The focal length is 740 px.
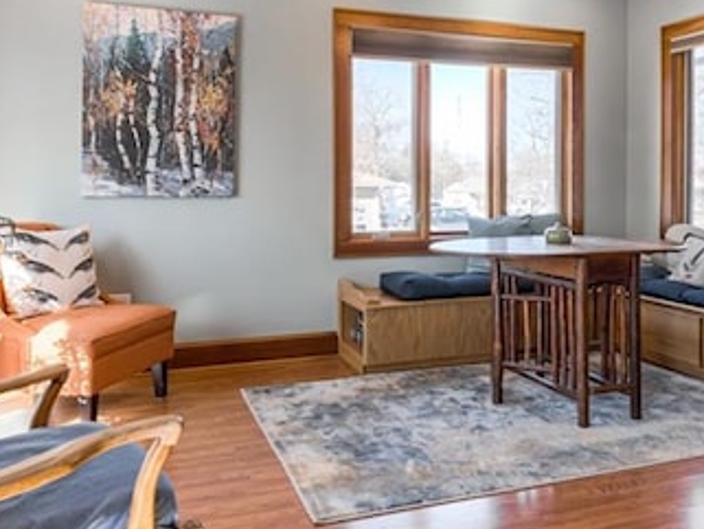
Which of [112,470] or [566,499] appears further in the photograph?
[566,499]

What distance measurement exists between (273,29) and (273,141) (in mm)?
697

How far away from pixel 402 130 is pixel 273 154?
907mm

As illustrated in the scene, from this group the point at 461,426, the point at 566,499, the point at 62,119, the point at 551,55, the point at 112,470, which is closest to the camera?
the point at 112,470

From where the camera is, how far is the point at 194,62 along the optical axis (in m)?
4.41

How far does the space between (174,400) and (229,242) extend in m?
1.07

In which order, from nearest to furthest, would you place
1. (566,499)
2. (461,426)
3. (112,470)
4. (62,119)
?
1. (112,470)
2. (566,499)
3. (461,426)
4. (62,119)

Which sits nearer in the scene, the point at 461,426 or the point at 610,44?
the point at 461,426

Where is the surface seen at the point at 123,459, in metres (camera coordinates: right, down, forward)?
(-0.54, 0.46, 1.88)

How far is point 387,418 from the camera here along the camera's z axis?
3.55m

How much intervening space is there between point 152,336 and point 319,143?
5.34 feet

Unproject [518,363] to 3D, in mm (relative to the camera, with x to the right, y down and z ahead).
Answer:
(877, 510, 3849)

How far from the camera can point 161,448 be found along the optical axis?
5.20 ft

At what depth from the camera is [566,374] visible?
3563 mm

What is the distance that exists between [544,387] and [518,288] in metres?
0.57

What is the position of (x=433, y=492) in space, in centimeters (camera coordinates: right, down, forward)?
(30, 81, 272)

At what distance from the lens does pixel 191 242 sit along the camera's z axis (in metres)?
4.55

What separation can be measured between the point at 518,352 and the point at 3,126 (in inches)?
122

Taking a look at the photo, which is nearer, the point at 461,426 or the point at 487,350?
the point at 461,426

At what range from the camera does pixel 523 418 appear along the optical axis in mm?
3496

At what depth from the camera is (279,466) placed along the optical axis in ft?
9.91

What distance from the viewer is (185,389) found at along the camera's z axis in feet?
13.6

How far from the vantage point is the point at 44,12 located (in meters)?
4.17
